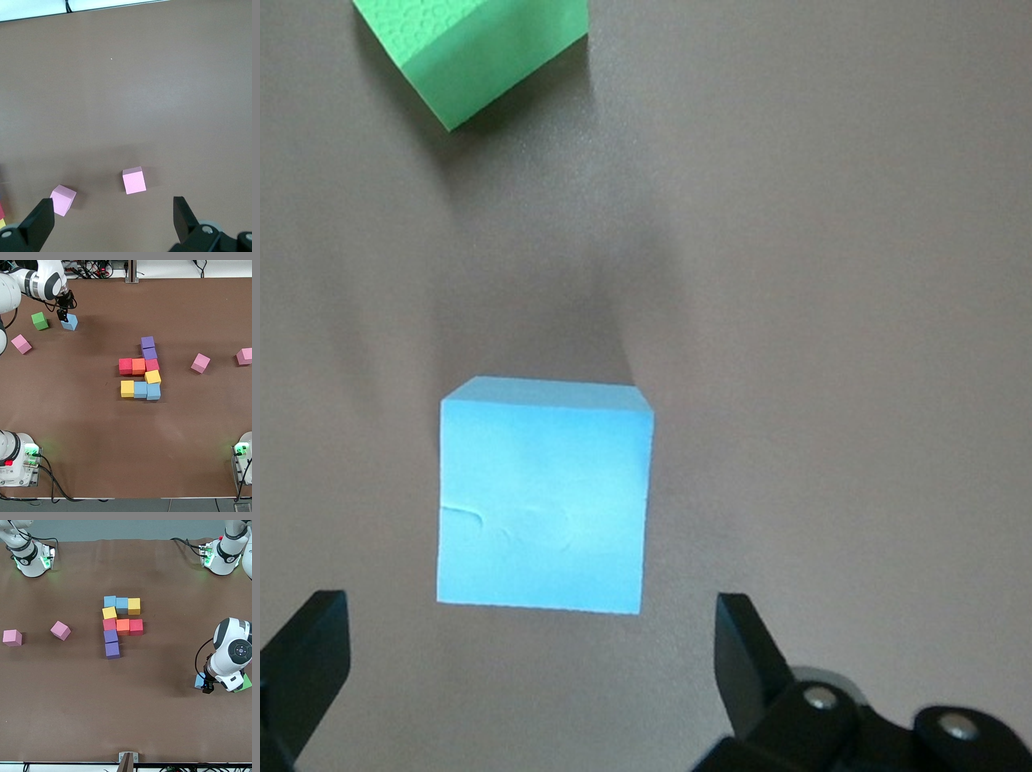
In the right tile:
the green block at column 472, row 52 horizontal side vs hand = left
